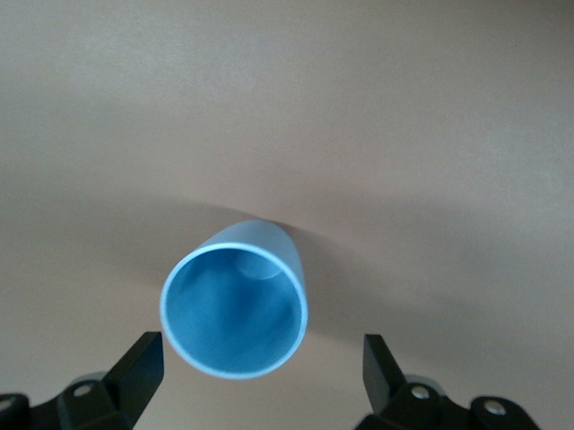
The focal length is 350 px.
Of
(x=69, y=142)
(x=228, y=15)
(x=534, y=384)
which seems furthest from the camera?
(x=534, y=384)

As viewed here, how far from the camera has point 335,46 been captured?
249mm

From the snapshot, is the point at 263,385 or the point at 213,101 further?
the point at 263,385

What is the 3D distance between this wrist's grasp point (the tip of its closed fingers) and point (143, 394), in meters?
0.056

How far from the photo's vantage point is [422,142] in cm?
26.1

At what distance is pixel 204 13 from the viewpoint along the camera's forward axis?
24.8 cm

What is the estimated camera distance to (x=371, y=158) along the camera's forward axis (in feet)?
0.869

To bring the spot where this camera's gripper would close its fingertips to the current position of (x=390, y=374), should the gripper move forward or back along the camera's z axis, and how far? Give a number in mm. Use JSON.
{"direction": "back", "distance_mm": 48}

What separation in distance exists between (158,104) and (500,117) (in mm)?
256

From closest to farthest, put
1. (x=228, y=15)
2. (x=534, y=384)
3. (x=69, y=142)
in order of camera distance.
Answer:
(x=228, y=15)
(x=69, y=142)
(x=534, y=384)

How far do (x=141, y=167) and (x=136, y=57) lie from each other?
0.270 feet

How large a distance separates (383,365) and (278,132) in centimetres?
18.9

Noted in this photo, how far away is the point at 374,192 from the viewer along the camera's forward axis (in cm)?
27.1

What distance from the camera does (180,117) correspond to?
0.871ft

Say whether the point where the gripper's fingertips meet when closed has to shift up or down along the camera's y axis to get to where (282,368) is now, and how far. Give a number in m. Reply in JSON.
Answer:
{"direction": "down", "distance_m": 0.076}

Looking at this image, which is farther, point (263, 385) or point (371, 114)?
point (263, 385)

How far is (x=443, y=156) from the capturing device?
262 millimetres

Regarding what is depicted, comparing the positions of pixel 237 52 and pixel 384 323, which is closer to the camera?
pixel 237 52

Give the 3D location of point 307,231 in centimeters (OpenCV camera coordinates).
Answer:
(1.4, 1.2, 28.0)

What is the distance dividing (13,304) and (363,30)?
14.66 inches

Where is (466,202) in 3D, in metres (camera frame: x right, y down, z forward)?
(0.138, -0.011, 0.269)

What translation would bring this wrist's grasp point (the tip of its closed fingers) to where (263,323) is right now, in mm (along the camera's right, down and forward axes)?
(-8, 16, 80)

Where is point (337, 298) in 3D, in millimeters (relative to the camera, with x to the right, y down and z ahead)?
(41, 69, 292)

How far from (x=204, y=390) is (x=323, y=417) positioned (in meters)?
0.112

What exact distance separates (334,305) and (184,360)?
14.6 centimetres

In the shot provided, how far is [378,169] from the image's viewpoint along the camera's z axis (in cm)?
26.7

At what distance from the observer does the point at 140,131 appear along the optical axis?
0.883ft
